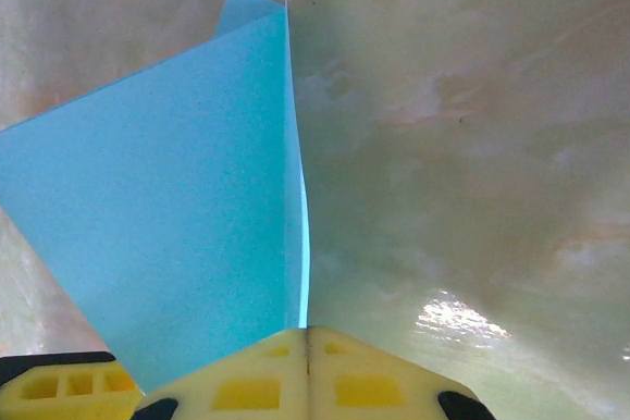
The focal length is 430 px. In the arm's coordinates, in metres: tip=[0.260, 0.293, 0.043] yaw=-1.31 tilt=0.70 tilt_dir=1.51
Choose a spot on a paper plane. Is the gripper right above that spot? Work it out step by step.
Paper plane: pixel (188, 215)
Where the gripper would land: (375, 294)
Gap right in the picture ≈ -0.032 m
Gap up in the picture ≈ 0.026 m
Picture right, in the arm's axes = (cos(yaw), sin(yaw)) = (cos(-1.31), sin(-1.31)) = (0.258, -0.966)
Picture up, in the arm's axes = (-sin(yaw), cos(yaw)) = (0.966, 0.258)
Move = gap right × picture right + gap up × picture up = -0.032 × (0.258, -0.966) + 0.026 × (0.966, 0.258) = (0.017, 0.038) m
Goal = tip + move = (0.260, 0.293) + (0.017, 0.038) = (0.277, 0.331) m
Length of the move = √(0.017² + 0.038²) = 0.042 m
Lined up (within 0.02 m)? 0.042 ≥ 0.02, so no
